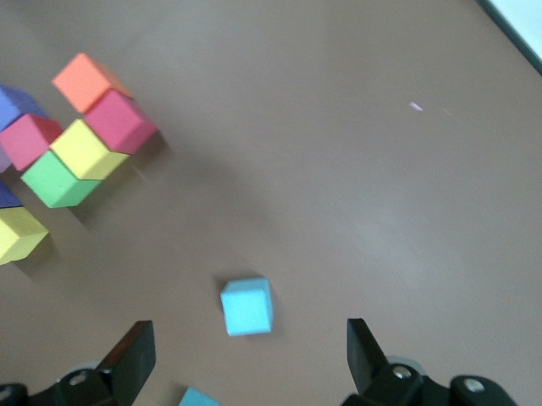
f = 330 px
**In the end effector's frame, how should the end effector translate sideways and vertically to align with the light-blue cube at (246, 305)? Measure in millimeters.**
You'd move 24 millimeters to the left and 115 millimeters down.

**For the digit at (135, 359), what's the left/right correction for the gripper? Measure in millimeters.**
From here, 45 millimeters to the left.

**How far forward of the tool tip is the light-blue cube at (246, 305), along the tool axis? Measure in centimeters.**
Roughly 28.1 centimeters.

